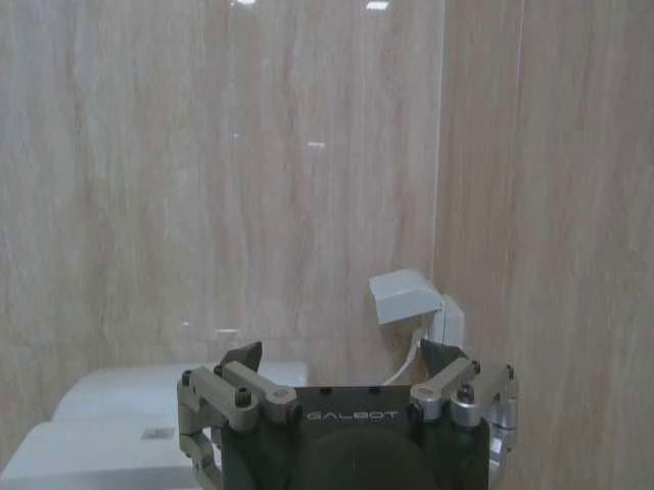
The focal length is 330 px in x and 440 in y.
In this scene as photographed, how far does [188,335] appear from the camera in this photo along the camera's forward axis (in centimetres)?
70.3

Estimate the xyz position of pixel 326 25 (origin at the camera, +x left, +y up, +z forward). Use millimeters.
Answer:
(6, 326, 645)

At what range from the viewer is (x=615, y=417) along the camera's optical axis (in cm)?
31.4

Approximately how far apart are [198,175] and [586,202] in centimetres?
62.1

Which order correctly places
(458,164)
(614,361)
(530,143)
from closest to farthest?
(614,361) < (530,143) < (458,164)

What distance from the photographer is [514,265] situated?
45.8 centimetres

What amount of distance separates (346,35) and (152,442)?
618 mm

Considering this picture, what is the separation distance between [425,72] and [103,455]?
72.4 centimetres

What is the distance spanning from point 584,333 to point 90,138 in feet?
2.70

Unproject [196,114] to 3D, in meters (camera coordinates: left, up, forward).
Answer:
(0.258, 0.196, 0.648)

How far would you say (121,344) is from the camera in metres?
0.70

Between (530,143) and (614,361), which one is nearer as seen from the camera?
(614,361)

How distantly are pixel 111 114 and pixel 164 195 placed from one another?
147 mm

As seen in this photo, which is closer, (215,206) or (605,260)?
(605,260)

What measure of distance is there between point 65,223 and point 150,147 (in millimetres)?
209

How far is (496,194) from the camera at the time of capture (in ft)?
1.64

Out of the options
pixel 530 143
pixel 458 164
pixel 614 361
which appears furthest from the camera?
pixel 458 164

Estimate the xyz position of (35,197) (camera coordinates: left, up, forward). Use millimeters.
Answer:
(581, 76, 654)

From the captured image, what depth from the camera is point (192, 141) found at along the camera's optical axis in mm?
653

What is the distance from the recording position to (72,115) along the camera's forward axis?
0.64m

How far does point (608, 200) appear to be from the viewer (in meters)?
0.33

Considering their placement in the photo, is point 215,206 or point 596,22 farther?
point 215,206

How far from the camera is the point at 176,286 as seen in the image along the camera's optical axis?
688 millimetres
